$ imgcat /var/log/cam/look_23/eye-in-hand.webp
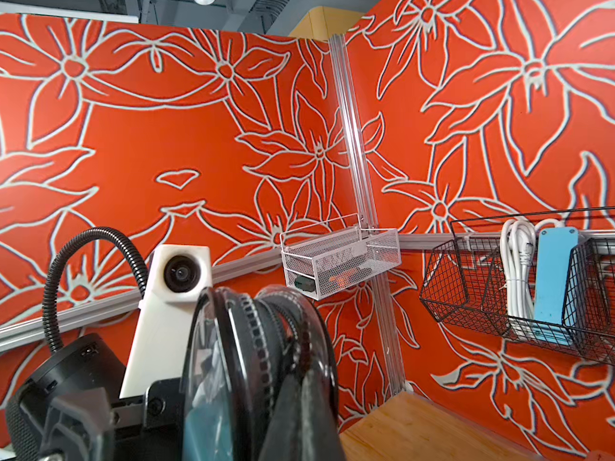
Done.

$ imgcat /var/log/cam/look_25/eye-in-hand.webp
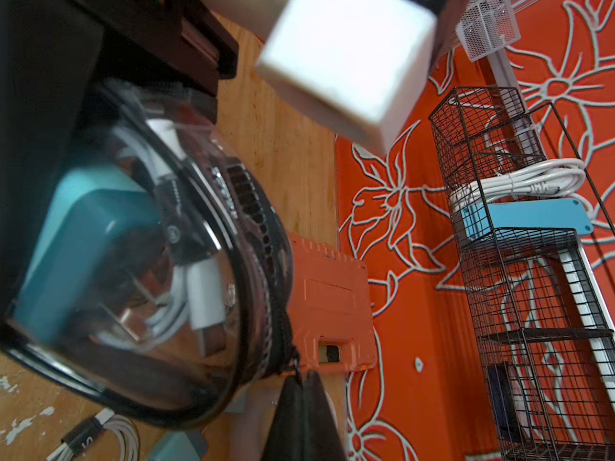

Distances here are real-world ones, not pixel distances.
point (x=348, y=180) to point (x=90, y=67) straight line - 75.5 cm
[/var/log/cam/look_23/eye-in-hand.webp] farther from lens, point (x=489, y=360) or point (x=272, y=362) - point (x=489, y=360)
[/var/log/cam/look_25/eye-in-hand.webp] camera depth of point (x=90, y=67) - 7.6 cm
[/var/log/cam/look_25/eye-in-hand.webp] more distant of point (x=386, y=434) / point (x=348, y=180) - point (x=348, y=180)
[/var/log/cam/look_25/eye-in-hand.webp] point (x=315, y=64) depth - 5.9 cm
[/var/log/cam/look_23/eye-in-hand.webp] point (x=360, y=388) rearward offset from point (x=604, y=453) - 35.8 cm
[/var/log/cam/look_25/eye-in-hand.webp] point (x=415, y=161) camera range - 70.4 cm
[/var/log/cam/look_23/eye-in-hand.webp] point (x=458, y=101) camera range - 63.5 cm
